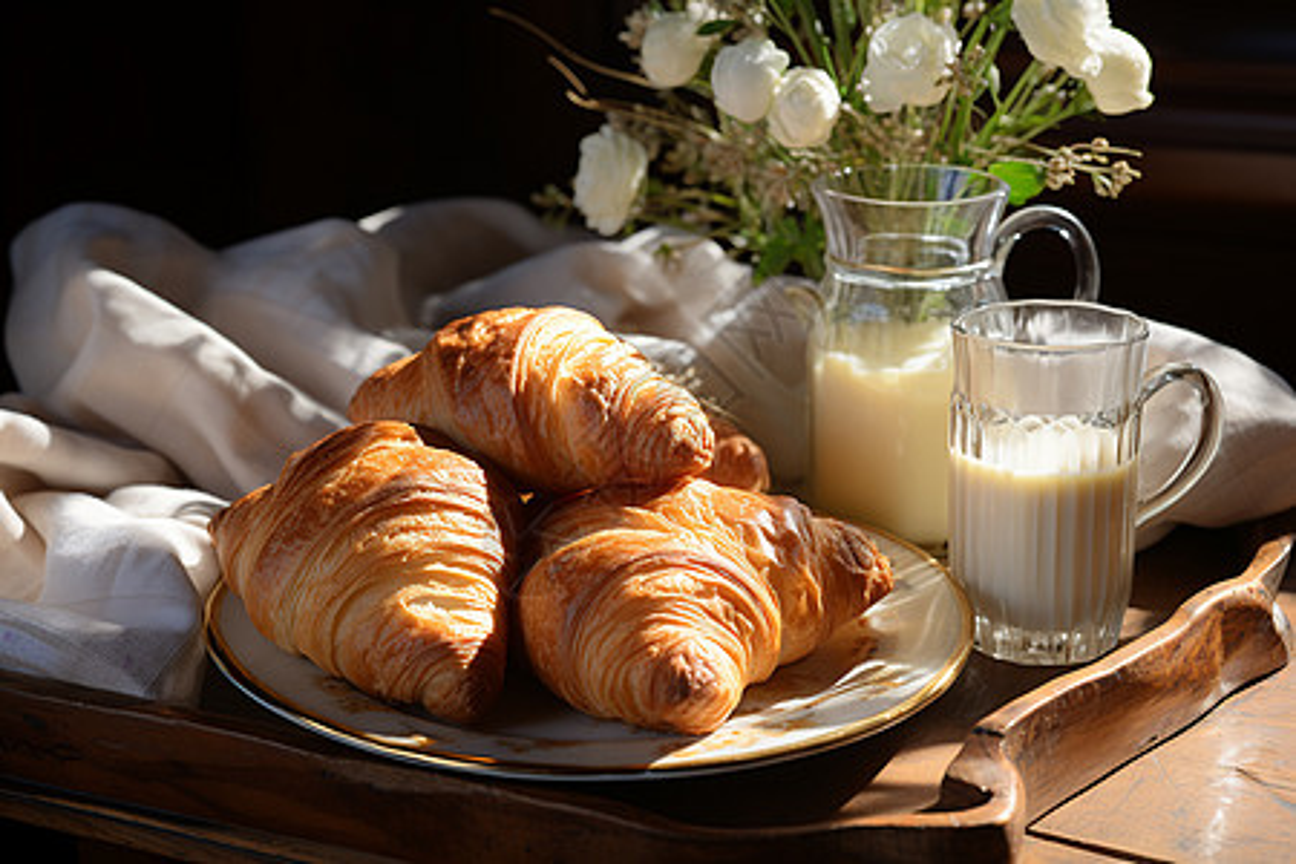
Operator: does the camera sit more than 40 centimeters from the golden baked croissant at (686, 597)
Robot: yep
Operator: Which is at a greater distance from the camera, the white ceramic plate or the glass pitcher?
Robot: the glass pitcher
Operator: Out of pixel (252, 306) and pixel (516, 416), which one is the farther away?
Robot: pixel (252, 306)
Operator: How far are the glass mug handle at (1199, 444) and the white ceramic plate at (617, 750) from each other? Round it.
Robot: 27 centimeters
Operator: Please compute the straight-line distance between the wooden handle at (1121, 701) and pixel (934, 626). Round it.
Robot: 8 centimeters
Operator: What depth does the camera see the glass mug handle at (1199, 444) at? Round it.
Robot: 94 centimeters
